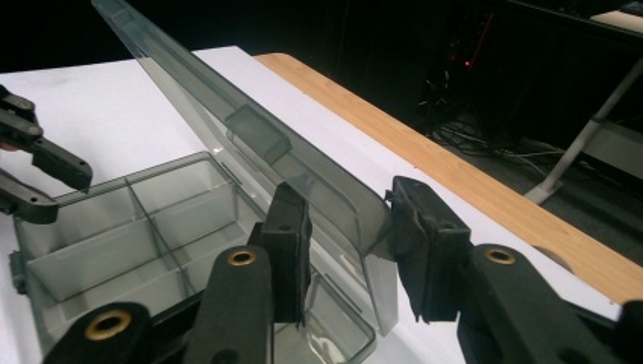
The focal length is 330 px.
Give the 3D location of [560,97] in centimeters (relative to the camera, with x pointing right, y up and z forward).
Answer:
(117.4, 41.3, 160.4)

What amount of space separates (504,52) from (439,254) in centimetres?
189.1

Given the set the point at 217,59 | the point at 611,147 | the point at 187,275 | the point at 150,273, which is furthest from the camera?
the point at 611,147

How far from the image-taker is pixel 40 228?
21.4 cm

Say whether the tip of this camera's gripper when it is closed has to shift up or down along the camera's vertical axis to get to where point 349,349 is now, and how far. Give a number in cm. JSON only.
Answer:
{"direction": "down", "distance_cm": 8.2}

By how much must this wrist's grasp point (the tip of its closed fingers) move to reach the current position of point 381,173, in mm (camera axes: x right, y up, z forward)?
(56, 15, 240)

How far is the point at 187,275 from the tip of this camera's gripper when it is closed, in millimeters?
128

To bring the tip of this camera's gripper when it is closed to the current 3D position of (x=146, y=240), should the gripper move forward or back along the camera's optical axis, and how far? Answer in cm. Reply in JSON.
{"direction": "forward", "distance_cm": 10.9}

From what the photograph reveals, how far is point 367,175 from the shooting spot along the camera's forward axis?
0.35 m

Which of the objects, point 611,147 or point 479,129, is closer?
point 611,147

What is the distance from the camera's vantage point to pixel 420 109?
1.60m

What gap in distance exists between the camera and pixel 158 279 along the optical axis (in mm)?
184

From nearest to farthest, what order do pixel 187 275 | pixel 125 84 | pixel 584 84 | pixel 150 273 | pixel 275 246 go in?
pixel 275 246, pixel 187 275, pixel 150 273, pixel 125 84, pixel 584 84

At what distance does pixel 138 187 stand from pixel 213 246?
2.80 inches

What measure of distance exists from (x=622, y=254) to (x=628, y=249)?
0.05m

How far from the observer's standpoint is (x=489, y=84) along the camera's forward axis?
1669mm

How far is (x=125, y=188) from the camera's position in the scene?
24.2 cm

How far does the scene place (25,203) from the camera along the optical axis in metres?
0.19

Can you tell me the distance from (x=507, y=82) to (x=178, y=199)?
65.05 inches

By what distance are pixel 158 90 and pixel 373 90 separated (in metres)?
1.33

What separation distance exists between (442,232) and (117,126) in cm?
38.1

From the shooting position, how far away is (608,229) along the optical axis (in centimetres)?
135.4

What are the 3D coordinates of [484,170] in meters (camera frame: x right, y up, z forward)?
(0.773, 0.054, 1.552)

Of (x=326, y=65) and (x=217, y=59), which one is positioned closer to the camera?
(x=217, y=59)

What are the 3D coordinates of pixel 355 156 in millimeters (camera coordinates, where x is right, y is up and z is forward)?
(39, 28, 369)

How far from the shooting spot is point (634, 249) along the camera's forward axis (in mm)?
1286

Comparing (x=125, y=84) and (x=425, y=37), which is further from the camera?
(x=425, y=37)
